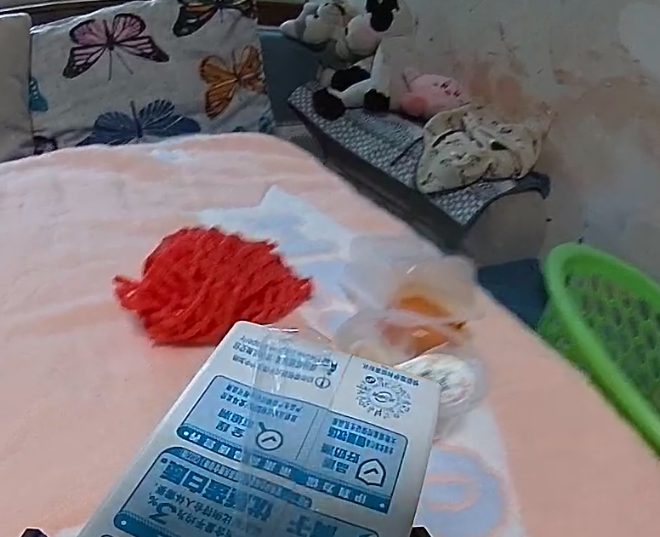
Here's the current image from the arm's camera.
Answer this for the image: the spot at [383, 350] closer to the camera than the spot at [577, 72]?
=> yes
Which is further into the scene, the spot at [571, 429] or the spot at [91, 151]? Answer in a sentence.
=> The spot at [91, 151] is more distant.
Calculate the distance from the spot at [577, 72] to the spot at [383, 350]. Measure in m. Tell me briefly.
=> Around 1.030 meters.
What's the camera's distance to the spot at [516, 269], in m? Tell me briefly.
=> Somewhere near 1.076 meters.
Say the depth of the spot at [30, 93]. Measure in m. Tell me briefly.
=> Roughly 0.903 meters from the viewpoint.
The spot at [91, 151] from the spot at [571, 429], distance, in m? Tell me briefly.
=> approx 0.433 meters
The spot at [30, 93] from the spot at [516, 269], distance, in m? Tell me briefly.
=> roughly 1.055 meters
